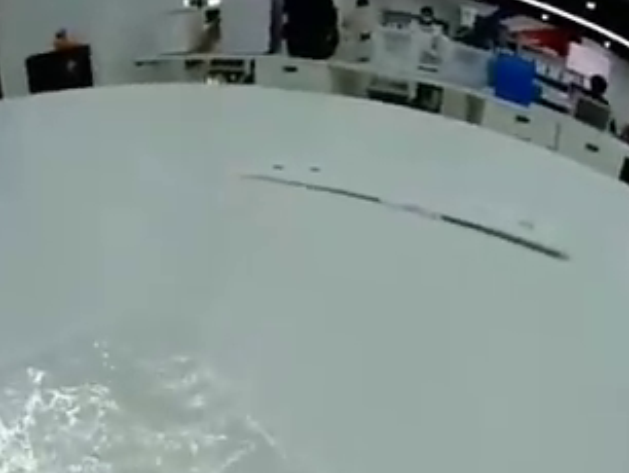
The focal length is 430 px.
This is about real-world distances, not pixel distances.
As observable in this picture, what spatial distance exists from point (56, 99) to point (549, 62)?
15.072 feet

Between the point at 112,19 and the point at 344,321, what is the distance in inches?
92.68

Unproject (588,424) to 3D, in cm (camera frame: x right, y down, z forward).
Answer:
(14.7, 8.4, 17.7)

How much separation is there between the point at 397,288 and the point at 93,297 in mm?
181

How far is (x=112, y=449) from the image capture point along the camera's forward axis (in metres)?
0.14

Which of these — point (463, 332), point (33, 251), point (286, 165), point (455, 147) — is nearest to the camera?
point (463, 332)

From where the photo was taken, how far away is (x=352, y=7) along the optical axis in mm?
4595

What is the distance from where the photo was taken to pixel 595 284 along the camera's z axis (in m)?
0.32

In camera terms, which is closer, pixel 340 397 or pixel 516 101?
pixel 340 397

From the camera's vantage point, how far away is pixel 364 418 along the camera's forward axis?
0.17 m

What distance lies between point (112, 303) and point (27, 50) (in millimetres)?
2449

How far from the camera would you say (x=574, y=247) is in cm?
37.7

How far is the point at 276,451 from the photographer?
14.8cm

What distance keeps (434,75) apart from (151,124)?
74.83 inches

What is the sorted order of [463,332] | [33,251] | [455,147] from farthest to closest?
[455,147] → [33,251] → [463,332]

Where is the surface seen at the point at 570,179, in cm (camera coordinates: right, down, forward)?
(42.9, -12.0, 63.9)

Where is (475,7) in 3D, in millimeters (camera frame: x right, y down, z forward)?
(1979, -2853, 4457)

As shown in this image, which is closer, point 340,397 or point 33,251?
point 340,397

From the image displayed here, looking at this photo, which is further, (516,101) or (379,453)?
(516,101)

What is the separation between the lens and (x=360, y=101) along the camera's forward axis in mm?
910

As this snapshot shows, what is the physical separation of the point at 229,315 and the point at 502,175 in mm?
459

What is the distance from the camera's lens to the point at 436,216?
1.238 ft

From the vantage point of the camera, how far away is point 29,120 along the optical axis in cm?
70.6
